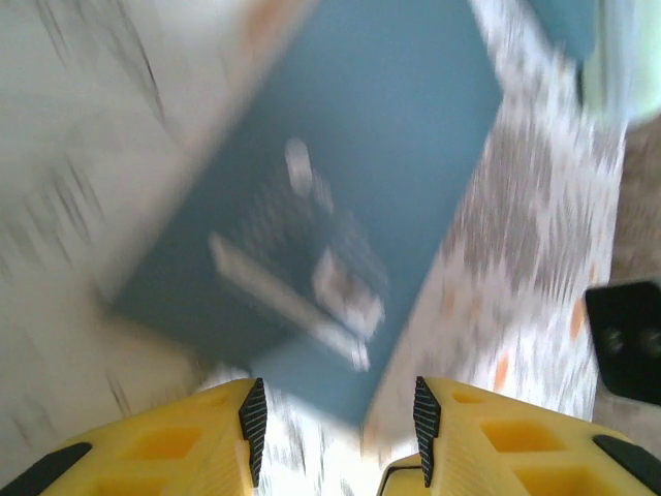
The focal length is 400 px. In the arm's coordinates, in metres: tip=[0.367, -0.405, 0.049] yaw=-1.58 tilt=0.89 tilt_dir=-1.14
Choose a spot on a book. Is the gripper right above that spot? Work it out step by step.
Book: pixel (331, 187)
Where the gripper would land: (267, 365)
Error right in the picture ~ 0.025 m
Error up in the picture ~ 0.049 m
Picture right, in the arm's axes = (cos(yaw), sin(yaw)) = (cos(-1.58), sin(-1.58)) = (-0.009, -1.000)
Picture up, in the arm's axes = (-sin(yaw), cos(yaw)) = (1.000, -0.009)
Move = error right * picture right + error up * picture up = 0.025 * (-0.009, -1.000) + 0.049 * (1.000, -0.009) = (0.049, -0.025) m
New position = tip + move = (0.367, -0.405) + (0.049, -0.025) = (0.416, -0.430) m
Distance to move = sqrt(0.049**2 + (-0.025)**2) = 0.055 m
Lined up (within 0.02 m)? 0.055 >= 0.02, so no
